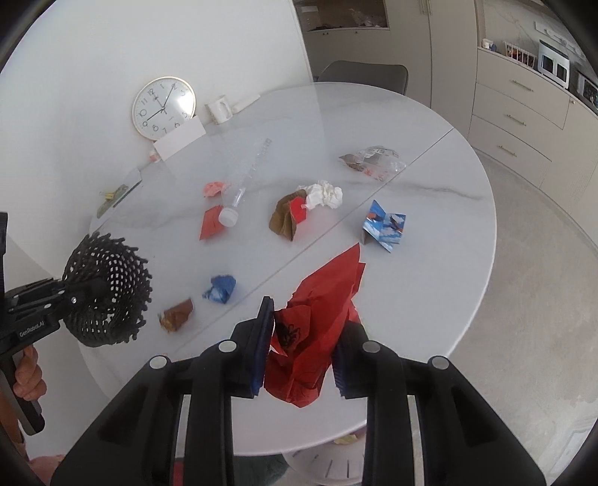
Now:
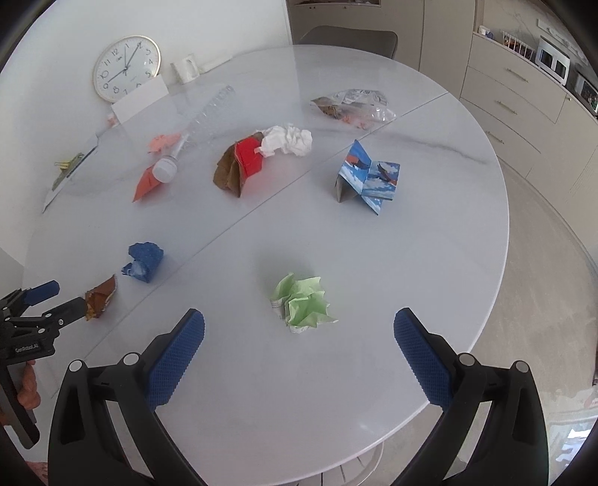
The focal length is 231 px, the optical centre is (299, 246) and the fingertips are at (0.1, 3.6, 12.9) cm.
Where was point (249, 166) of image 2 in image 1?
[298, 217]
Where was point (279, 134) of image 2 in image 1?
[318, 192]
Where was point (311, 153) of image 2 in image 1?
[342, 205]
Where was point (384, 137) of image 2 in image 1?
[396, 187]
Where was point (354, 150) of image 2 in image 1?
[373, 208]
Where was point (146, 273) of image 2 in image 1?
[223, 296]
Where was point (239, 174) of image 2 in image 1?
[291, 224]
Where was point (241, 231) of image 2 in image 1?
[296, 267]
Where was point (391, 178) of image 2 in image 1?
[399, 227]
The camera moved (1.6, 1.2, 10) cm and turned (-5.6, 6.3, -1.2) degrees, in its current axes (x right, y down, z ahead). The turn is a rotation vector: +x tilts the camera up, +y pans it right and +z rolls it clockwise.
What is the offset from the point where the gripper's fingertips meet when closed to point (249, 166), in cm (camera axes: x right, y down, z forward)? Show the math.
Match in image 1: (298, 217)
Lens distortion: too large to triangulate
Depth by eye ≈ 24.7 cm
Right of the camera ≈ -5.6 cm
Down from the camera ≈ -9.1 cm
Offset = (right, down, depth) - fingertips = (-5.6, -9.1, 24.7) - (0.1, 3.6, 12.9) = (-5.7, -12.7, 11.8) cm
Between the fingers? no
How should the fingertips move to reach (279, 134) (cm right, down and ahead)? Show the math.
Match in image 1: (318, 192)
Lens distortion: too large to triangulate
Depth by eye ≈ 24.9 cm
Right of the camera ≈ -2.4 cm
Down from the camera ≈ -13.2 cm
Offset = (right, down, depth) - fingertips = (-2.4, -13.2, 24.9) - (0.1, 3.6, 12.9) = (-2.5, -16.8, 12.0) cm
Between the fingers? no
